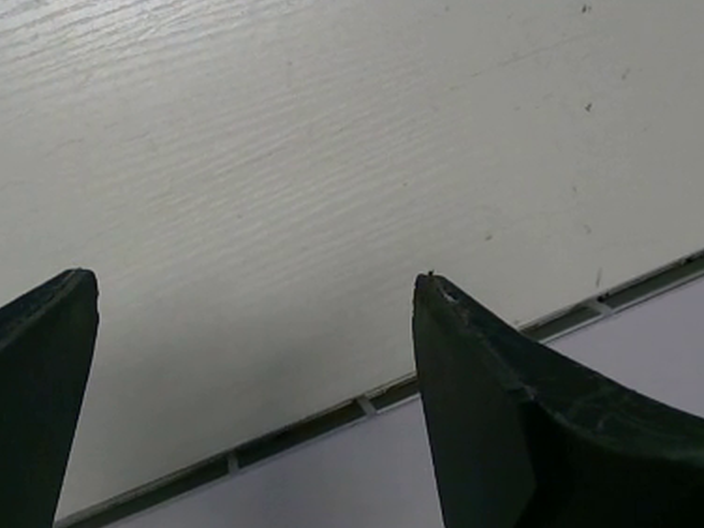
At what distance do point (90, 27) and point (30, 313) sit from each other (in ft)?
0.490

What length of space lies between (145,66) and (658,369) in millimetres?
220

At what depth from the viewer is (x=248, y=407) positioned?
26.4 cm

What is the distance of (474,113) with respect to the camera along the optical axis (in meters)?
0.264

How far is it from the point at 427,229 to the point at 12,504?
0.610 ft

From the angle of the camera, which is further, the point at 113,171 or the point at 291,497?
the point at 291,497

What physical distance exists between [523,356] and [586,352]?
7.77 inches

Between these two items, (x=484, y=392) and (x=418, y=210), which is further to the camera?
(x=418, y=210)

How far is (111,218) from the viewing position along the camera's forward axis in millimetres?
242

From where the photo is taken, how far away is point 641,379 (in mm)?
293

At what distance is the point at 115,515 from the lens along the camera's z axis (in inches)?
10.25

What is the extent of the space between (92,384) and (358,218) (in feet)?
0.359

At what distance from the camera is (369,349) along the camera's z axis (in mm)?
270

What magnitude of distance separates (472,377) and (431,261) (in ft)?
0.552

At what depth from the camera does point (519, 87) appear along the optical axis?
266 mm

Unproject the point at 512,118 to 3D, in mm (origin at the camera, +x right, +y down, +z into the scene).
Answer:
(57, -52, 267)

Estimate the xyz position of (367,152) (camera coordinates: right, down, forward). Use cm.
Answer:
(0.5, -3.9, 25.8)

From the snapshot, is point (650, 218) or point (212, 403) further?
point (650, 218)

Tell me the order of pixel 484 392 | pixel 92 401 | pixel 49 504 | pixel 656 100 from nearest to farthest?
1. pixel 484 392
2. pixel 49 504
3. pixel 92 401
4. pixel 656 100

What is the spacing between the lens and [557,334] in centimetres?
28.5

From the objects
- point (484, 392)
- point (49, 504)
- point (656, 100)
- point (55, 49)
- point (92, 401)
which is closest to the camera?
point (484, 392)

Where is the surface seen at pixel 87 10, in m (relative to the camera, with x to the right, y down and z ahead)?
(-0.087, -0.083, 0.229)

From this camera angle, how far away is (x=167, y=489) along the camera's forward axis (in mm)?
263
